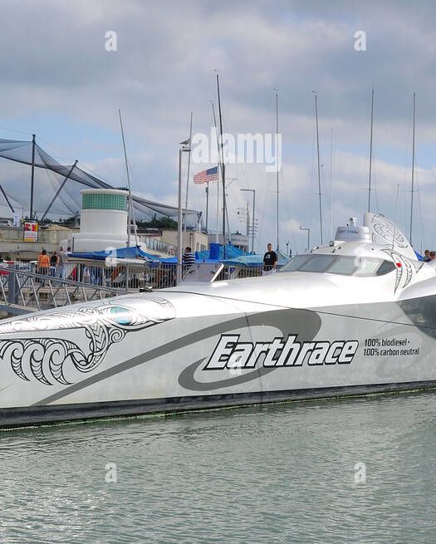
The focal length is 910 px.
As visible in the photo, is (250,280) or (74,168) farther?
(74,168)

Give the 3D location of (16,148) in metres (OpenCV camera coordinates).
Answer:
(-15.30, -9.39, 68.57)

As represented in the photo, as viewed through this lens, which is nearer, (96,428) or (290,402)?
(96,428)

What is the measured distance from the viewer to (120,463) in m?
12.3

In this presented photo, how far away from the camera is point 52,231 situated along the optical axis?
205 feet

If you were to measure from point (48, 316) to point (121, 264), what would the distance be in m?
17.4

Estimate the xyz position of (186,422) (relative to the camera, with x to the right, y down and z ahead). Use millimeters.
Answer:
(-522, 2488, 15434)

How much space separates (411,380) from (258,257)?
17076 mm

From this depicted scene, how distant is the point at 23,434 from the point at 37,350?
1.27 m

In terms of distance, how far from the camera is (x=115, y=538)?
917 cm

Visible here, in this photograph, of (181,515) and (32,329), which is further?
(32,329)

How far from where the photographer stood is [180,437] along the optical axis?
1415 centimetres

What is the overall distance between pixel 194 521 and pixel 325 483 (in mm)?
2284

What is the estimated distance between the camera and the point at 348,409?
1718 centimetres

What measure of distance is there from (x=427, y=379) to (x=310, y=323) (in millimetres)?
4070

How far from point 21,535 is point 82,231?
3574 centimetres

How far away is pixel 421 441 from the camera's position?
46.6ft

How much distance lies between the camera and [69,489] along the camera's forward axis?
1095 cm

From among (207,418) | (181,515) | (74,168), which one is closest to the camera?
(181,515)

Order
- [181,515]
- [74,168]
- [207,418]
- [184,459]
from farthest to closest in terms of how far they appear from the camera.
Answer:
[74,168] > [207,418] > [184,459] > [181,515]

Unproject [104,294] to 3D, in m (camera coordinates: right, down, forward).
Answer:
(-3.39, 0.65, 27.31)

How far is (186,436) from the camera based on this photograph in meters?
14.2

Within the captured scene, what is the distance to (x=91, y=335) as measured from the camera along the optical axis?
1483cm
